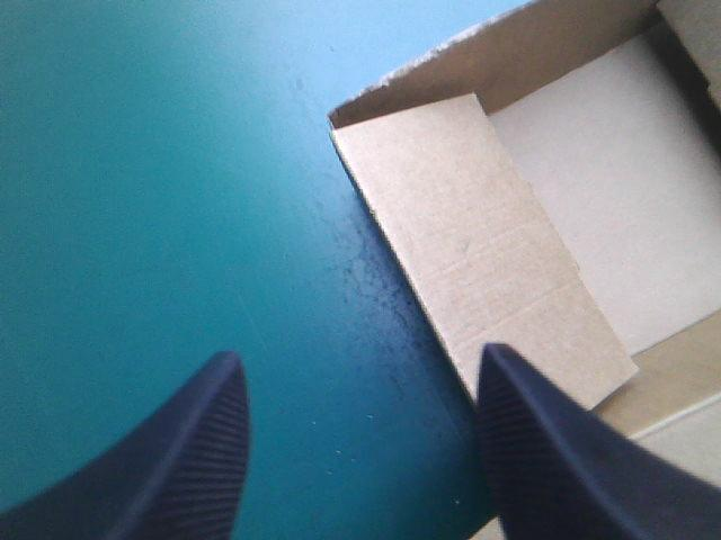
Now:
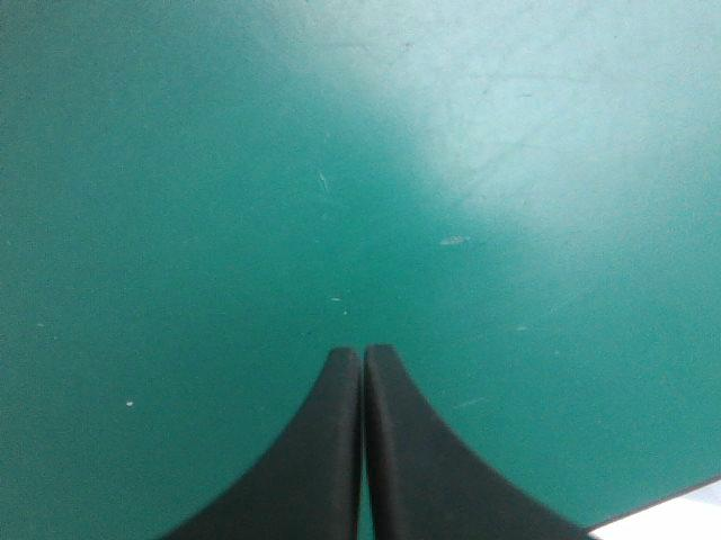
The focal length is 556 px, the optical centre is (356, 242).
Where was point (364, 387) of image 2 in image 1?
on the gripper
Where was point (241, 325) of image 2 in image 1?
out of view
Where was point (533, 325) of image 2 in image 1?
out of view
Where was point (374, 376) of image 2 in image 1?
on the gripper
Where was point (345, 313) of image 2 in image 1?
out of view
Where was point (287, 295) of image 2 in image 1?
out of view
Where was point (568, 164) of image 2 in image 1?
out of view
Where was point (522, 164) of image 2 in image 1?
out of view
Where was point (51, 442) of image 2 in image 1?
out of view
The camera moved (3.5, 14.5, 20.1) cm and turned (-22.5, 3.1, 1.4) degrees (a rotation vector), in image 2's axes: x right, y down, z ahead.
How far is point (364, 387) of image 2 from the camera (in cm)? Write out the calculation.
In image 1: it moves with the camera, so can't triangulate
Estimated depth ~ 10.1 cm
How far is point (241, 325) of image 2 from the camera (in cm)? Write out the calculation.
In image 1: out of view, so can't triangulate
Estimated depth ~ 20.7 cm
